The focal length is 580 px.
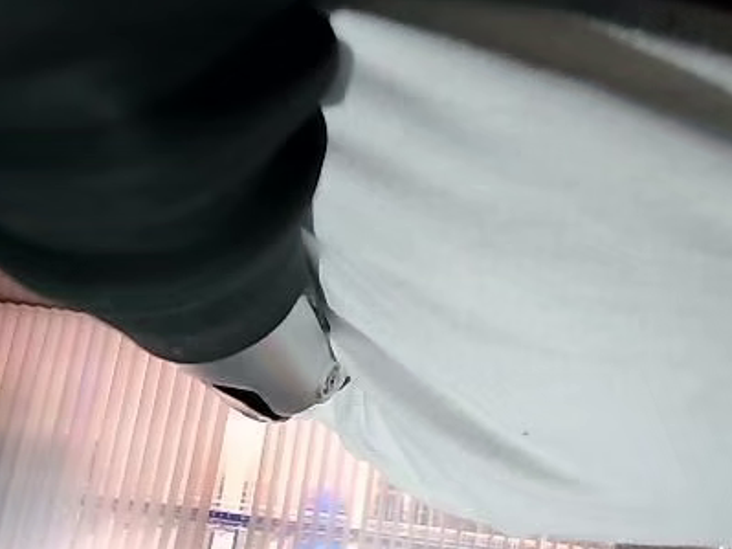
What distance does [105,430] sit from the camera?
177.9cm

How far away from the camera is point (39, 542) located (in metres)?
1.648

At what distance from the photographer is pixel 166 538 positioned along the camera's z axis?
1.626 metres

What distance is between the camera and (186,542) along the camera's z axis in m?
1.617

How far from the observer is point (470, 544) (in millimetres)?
1559

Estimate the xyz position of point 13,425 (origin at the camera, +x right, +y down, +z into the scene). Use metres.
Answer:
(-1.116, 0.478, 1.807)

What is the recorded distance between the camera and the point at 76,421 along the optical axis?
179.8cm

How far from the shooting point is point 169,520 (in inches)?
64.83

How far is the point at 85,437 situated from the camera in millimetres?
1772

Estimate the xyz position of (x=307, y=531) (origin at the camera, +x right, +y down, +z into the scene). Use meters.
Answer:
(-0.173, 0.748, 1.603)

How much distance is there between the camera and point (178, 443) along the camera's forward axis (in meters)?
1.743
